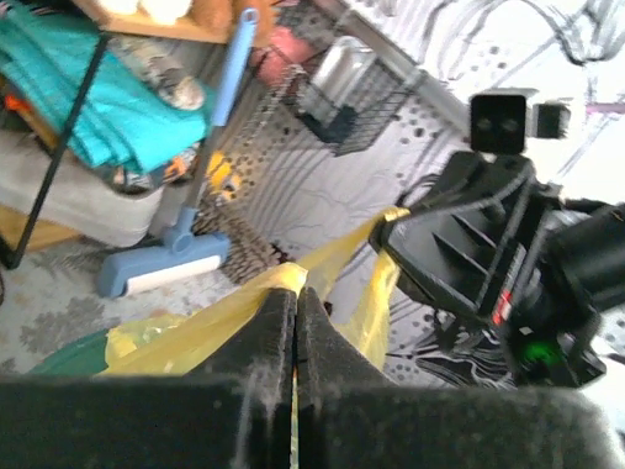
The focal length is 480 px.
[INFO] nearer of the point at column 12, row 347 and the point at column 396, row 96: The point at column 12, row 347.
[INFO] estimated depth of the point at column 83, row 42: 546 mm.
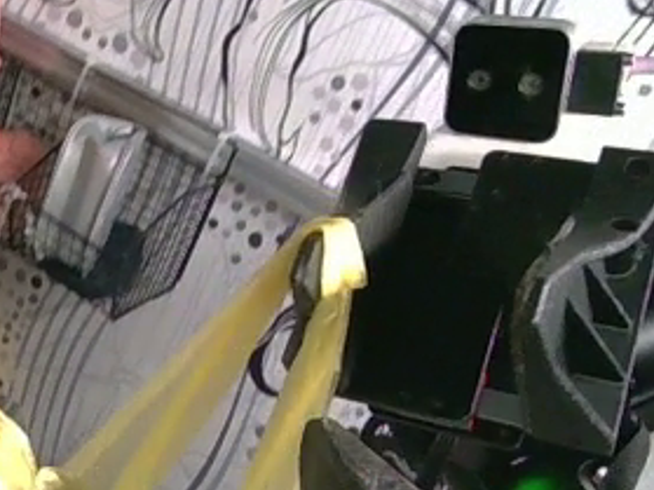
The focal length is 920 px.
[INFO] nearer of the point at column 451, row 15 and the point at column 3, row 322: The point at column 451, row 15.
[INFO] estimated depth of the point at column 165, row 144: 871 mm.
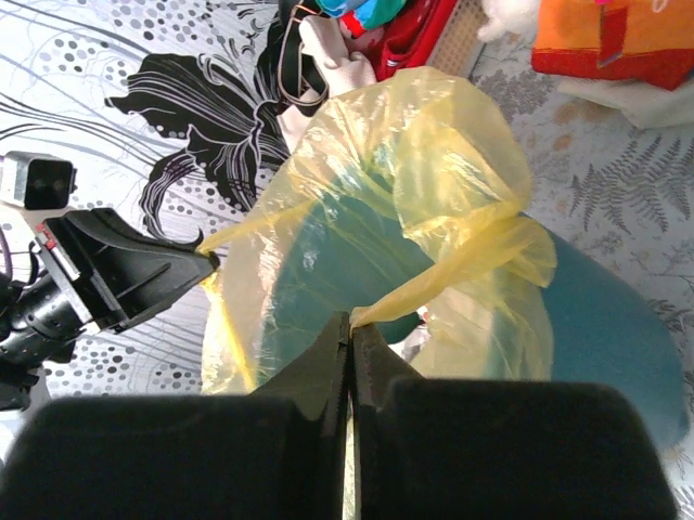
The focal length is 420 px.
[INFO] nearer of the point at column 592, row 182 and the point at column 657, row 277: The point at column 657, row 277.
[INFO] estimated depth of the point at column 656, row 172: 393 mm.
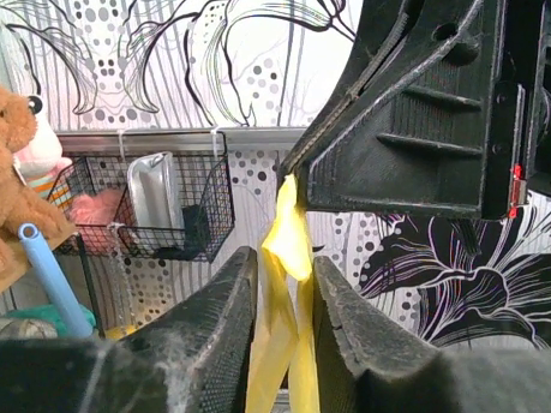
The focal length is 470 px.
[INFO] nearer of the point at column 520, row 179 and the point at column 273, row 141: The point at column 520, row 179.
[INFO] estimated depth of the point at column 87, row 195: 726 mm.
